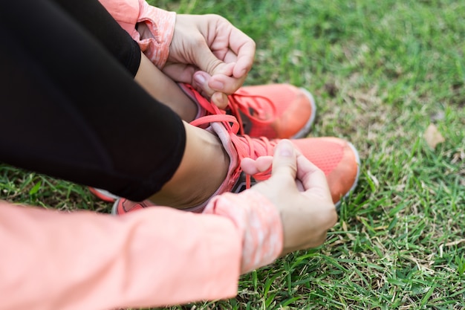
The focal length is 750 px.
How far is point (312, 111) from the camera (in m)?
0.833
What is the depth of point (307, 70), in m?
0.891
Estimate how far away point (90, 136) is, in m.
0.545
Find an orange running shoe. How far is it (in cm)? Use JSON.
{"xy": [253, 147], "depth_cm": 70.0}
